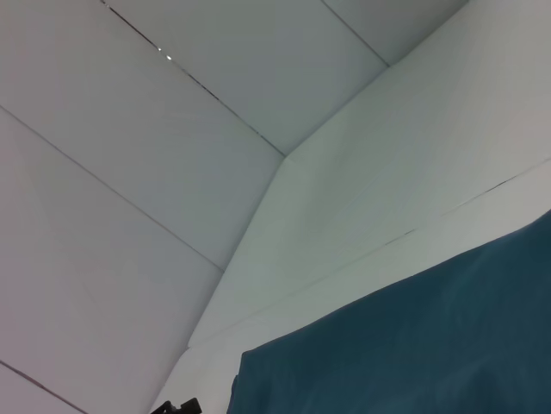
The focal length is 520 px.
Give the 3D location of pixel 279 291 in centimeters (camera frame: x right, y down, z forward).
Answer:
(-0.2, 12.4, 78.8)

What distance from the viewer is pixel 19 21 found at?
109.5 centimetres

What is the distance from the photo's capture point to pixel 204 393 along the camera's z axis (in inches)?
30.44

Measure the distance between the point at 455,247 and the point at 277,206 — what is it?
0.682 metres

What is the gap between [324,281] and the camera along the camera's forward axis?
671 millimetres

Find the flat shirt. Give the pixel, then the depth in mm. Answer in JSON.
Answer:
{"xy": [413, 345], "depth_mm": 433}

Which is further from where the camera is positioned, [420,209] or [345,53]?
[345,53]

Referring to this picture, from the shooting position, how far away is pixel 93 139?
1.105m

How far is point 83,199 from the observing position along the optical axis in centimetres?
104.8

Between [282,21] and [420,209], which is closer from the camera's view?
[420,209]

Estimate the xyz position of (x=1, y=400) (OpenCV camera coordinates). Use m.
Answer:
(-0.449, 0.307, 0.843)

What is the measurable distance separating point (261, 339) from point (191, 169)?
0.590 m

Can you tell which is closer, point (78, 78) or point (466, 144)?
point (466, 144)

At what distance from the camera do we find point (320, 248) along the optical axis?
760 mm

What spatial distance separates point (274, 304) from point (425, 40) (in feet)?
2.006

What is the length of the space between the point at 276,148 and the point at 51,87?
554 millimetres

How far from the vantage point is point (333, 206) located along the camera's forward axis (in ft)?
2.744

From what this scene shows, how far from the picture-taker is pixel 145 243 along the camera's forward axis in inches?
42.56
